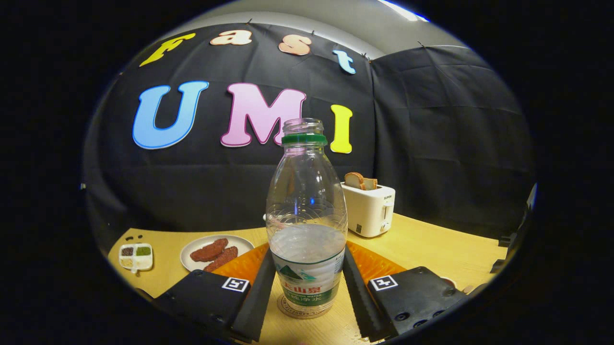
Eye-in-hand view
<question>How far does the white plate near column 192, row 249 lie from the point of view of this shot?</question>
<answer>Its depth is about 0.277 m.</answer>
<question>Could you work out the distance between the wooden table near column 431, row 249 and the white toaster near column 369, row 208?</question>
<answer>Close to 0.252 m.</answer>
<question>How far is it from the white plate near column 192, row 249 over to the surface at column 376, row 258?</question>
<answer>I'd say 0.426 m.</answer>
<question>Measure the surface at column 408, row 78 to the surface at column 260, row 262, straight line.</question>
<answer>About 1.363 m.</answer>
